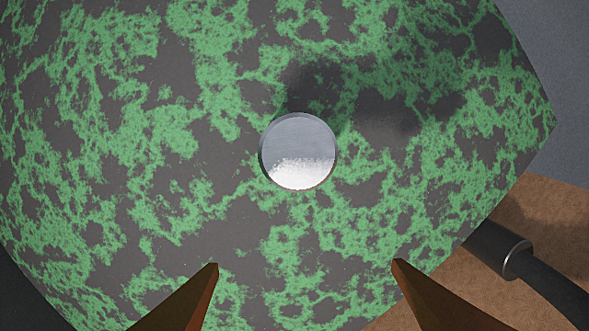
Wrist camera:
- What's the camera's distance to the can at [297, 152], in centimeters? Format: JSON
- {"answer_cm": 25.6}
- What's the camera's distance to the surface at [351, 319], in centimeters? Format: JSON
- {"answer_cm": 42.1}
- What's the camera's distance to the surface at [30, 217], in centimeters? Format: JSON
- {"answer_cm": 35.7}
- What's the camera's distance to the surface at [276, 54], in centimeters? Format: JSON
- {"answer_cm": 34.4}
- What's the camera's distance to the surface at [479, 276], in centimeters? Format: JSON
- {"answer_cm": 52.2}
